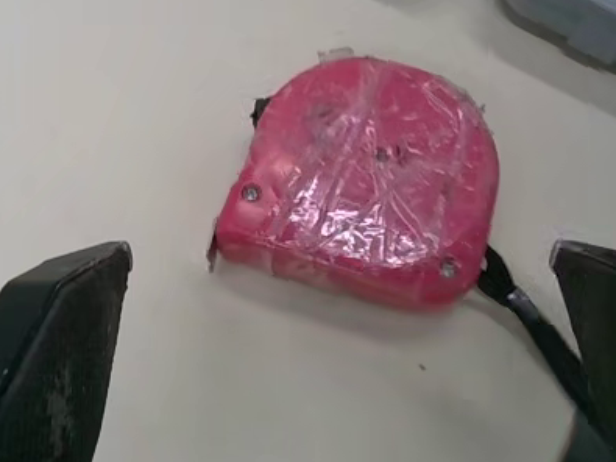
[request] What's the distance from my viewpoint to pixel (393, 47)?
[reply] 16.8 cm
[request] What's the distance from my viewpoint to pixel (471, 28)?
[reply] 17.0 cm
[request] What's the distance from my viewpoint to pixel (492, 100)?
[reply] 16.4 cm
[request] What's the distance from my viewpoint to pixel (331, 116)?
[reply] 14.0 cm
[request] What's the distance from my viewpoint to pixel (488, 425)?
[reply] 13.7 cm
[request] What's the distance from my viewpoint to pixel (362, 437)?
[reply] 13.3 cm
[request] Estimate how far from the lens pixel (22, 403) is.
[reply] 6.1 cm
